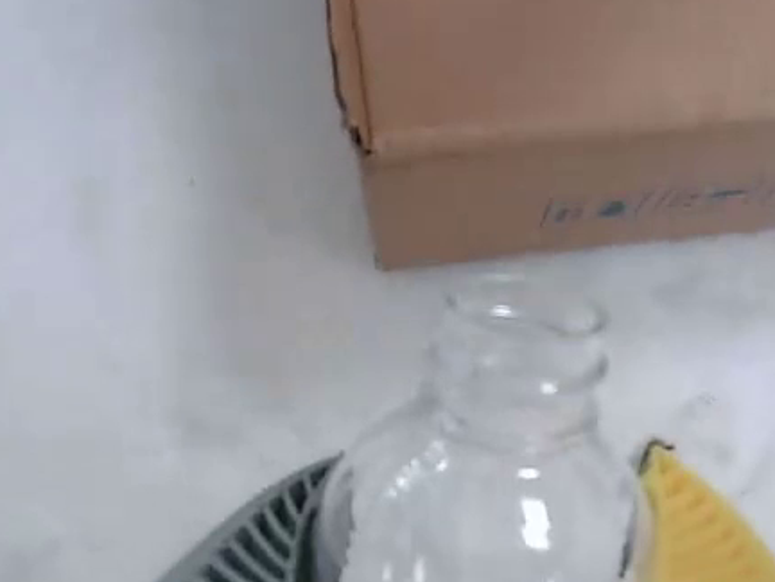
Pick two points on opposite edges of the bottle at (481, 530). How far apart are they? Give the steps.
True span: about 4.4 cm
Opposite edges: (316, 524), (634, 536)
Span in the image = sqrt((634 - 316)^2 + (536 - 524)^2) = 318 px
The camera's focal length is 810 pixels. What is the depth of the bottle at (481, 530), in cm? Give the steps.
Depth = focal length * true span / span in the image = 810 * 4.4 / 318 = 11.2 cm
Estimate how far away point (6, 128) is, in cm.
19.5
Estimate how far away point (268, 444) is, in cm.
17.2
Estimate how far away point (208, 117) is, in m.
0.195
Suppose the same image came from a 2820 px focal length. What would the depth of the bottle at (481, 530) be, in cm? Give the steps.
Depth = focal length * true span / span in the image = 2820 * 4.4 / 318 = 39.0 cm
